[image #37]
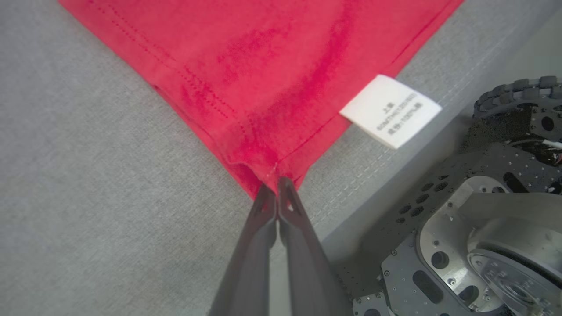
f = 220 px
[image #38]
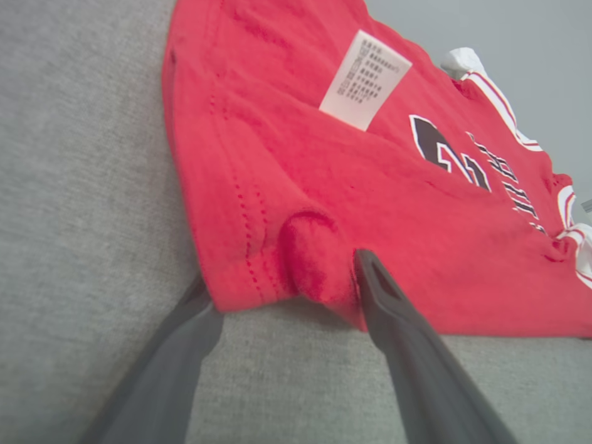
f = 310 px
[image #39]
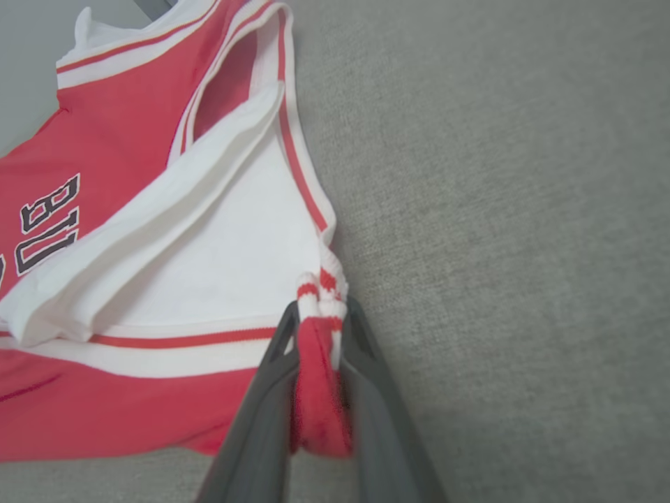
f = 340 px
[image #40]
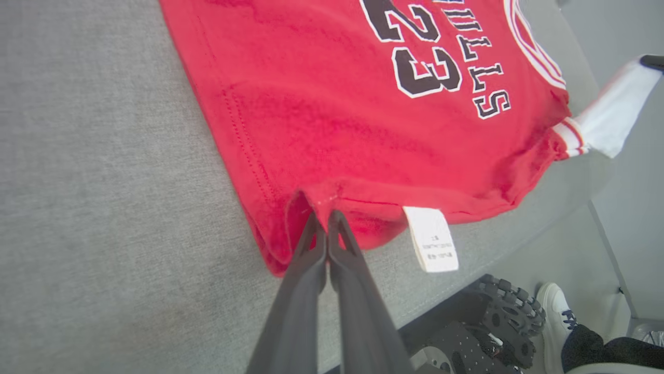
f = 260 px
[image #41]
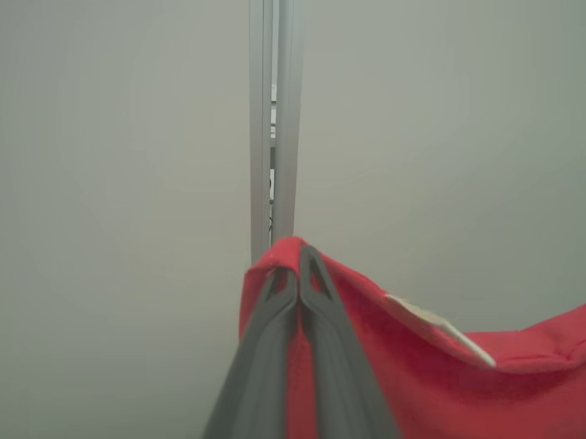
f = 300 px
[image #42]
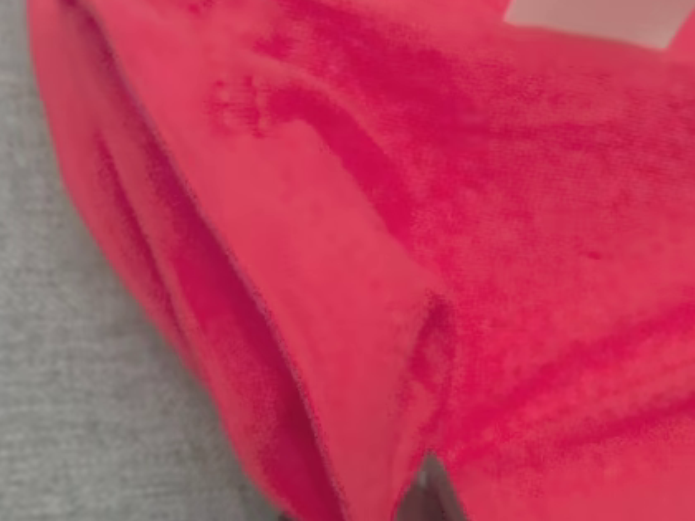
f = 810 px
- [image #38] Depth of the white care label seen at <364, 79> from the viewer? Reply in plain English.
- The distance between the lens and the white care label seen at <364, 79> is 11.4 centimeters.
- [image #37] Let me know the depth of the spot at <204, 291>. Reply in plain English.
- Along the camera's viewing axis, the spot at <204, 291> is 12.3 centimeters out.
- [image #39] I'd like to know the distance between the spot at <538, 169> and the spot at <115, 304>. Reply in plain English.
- The distance separating the spot at <538, 169> and the spot at <115, 304> is roughly 13.8 centimeters.
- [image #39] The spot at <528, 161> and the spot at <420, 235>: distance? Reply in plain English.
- From the spot at <528, 161> to the spot at <420, 235> it is 3.3 centimeters.
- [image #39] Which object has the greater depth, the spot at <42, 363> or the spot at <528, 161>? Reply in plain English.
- For the spot at <42, 363> versus the spot at <528, 161>, the deeper object is the spot at <42, 363>.
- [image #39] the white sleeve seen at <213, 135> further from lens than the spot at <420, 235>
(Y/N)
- Y
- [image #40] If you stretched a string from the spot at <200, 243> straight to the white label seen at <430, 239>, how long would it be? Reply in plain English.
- Measured point to point, the spot at <200, 243> and the white label seen at <430, 239> are 10.9 centimeters apart.
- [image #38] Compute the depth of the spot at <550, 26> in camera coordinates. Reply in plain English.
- The camera sees the spot at <550, 26> at a depth of 55.2 centimeters.
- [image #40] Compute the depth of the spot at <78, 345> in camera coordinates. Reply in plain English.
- From the look of it, the spot at <78, 345> is 10.1 centimeters from the camera.
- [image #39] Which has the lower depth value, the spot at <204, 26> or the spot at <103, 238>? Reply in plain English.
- Of the two, the spot at <204, 26> and the spot at <103, 238>, the one nearest the camera is the spot at <103, 238>.
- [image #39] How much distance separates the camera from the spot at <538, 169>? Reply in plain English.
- From where the picture was taken, the spot at <538, 169> is about 8.9 centimeters away.
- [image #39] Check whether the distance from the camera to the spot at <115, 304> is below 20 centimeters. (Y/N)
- Y
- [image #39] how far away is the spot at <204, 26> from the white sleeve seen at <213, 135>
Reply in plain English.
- The estimated distance from the spot at <204, 26> to the white sleeve seen at <213, 135> is 9.0 centimeters.
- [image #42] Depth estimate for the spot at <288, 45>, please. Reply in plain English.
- The camera sees the spot at <288, 45> at a depth of 11.5 centimeters.
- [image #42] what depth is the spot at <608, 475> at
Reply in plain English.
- The distance from the camera to the spot at <608, 475> comes out to 10.0 centimeters.
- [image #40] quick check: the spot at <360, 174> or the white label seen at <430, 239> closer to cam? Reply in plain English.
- Of the two, the spot at <360, 174> and the white label seen at <430, 239>, the one nearest the camera is the white label seen at <430, 239>.
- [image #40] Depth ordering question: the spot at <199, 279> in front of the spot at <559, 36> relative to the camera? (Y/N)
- Y
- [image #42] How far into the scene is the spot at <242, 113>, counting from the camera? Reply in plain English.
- The distance between the lens and the spot at <242, 113> is 10.5 centimeters.
